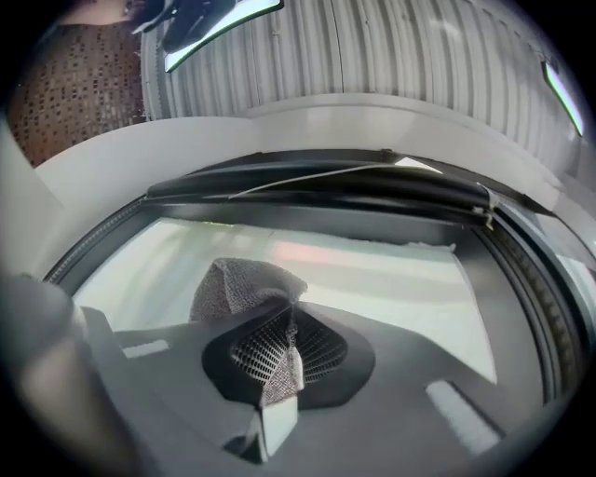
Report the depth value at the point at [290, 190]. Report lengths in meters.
Approximately 0.177 m.

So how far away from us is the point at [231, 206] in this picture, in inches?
Approximately 9.5 in.

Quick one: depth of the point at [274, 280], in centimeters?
Approximately 11.1 cm.

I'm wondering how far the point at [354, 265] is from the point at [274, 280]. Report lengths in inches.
Approximately 4.6 in.

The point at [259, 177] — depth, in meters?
Approximately 0.202 m.

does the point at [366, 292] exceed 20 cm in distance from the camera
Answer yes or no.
No.

